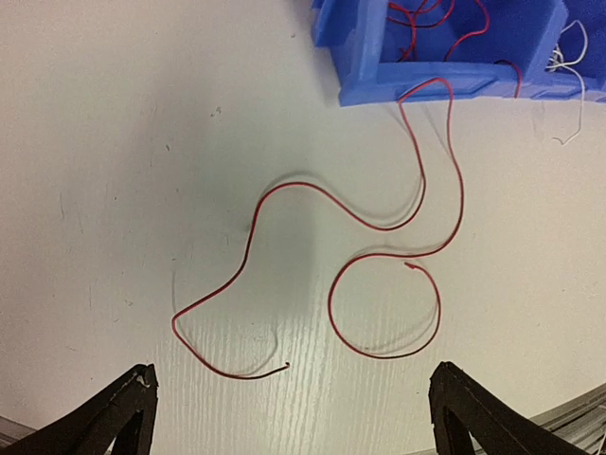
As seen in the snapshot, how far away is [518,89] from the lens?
0.185m

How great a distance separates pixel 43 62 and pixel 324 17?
226 mm

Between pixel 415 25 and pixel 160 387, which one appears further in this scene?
pixel 415 25

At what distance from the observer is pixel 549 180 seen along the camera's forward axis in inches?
9.88

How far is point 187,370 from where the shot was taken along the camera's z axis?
19.5 centimetres

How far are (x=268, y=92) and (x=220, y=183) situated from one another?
0.072m

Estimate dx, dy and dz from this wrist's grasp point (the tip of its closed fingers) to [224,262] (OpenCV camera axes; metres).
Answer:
(-0.044, -0.027, 0.110)

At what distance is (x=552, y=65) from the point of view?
0.205 metres

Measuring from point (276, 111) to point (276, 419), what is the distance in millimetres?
217

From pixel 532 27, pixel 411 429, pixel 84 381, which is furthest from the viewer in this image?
pixel 411 429

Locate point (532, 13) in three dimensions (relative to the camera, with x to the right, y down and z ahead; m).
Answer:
(0.165, -0.144, 0.148)

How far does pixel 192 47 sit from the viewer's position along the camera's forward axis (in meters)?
0.206

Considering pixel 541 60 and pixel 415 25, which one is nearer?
pixel 541 60

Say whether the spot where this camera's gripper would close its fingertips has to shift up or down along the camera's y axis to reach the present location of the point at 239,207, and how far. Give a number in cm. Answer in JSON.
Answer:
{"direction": "up", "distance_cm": 6.2}

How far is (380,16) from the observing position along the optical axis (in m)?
0.129

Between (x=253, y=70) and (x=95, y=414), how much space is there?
0.218m

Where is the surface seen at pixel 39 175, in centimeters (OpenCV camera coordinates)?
(-18.7, -3.4, 18.5)

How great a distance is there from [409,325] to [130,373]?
0.196 metres

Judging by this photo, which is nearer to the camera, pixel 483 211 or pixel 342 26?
pixel 342 26

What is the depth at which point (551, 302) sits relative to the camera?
24.6 centimetres

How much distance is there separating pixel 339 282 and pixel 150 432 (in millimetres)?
154

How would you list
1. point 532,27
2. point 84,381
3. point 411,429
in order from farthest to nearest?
1. point 411,429
2. point 84,381
3. point 532,27

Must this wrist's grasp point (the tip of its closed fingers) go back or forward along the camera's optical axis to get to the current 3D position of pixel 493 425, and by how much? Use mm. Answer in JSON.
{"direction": "back", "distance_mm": 37}

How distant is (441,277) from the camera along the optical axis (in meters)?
0.226

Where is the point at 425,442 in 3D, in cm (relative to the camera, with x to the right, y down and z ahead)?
(11.4, 19.1, 21.9)

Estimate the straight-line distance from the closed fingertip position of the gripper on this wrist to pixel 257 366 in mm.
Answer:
120

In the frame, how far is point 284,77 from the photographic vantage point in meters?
0.215
